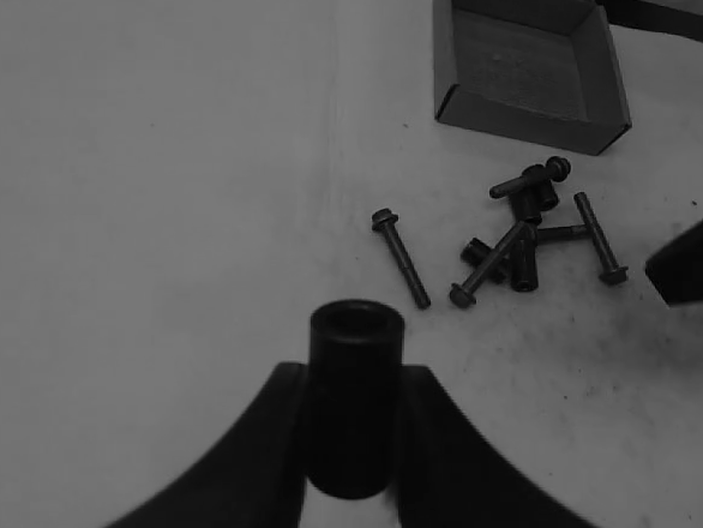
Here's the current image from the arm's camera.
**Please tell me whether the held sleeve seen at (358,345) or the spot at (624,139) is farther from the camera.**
the spot at (624,139)

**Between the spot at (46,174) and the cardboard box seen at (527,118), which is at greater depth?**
the cardboard box seen at (527,118)

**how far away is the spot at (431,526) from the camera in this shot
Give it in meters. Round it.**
0.08m

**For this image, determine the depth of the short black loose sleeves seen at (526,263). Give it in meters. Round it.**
0.41m

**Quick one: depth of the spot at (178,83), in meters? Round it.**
0.43m

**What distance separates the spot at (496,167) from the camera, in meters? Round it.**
0.47m

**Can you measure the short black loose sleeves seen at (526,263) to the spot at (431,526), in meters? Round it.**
0.35m

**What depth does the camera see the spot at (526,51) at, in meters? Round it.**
0.55m

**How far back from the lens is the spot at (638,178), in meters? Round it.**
0.51m

